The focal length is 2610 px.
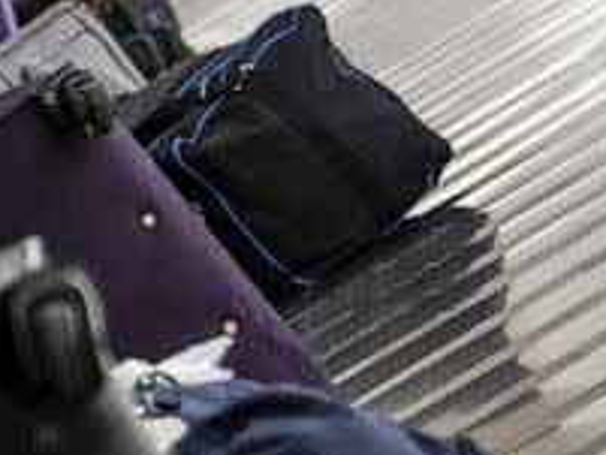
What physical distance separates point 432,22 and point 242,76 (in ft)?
7.58

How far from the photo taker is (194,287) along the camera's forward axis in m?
3.13

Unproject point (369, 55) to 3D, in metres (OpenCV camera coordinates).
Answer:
(0.15, -0.39, 5.96)

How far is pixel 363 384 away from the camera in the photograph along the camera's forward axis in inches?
127

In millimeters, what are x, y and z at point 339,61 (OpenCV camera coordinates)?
(55, -254, 4008)

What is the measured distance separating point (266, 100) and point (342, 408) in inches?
71.7

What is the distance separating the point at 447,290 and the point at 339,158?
1.32ft

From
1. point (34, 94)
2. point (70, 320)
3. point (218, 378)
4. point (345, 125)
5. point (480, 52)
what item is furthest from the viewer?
point (480, 52)

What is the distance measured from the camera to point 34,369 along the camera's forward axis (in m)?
1.31

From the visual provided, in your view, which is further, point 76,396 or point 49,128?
point 49,128

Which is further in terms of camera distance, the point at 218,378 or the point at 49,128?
the point at 49,128

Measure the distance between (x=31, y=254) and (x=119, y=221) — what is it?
172 centimetres

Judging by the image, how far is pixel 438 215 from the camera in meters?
3.97

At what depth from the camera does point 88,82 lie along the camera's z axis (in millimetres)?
3129

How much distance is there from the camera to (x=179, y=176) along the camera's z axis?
372 centimetres

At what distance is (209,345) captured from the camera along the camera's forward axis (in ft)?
9.62

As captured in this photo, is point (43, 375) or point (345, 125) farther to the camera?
point (345, 125)

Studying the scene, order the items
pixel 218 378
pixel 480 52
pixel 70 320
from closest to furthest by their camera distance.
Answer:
pixel 70 320
pixel 218 378
pixel 480 52

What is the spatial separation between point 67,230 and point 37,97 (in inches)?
6.4

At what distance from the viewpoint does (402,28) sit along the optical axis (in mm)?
6211

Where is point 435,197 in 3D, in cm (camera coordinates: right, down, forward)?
(21, -5, 410)

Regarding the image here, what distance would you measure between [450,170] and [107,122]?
1198 millimetres

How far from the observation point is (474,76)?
5.01 m
